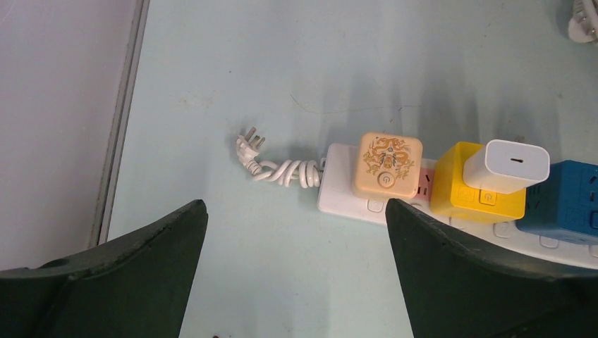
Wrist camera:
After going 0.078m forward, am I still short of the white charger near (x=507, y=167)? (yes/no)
no

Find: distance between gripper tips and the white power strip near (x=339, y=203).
18.3cm

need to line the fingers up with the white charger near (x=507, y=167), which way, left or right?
right

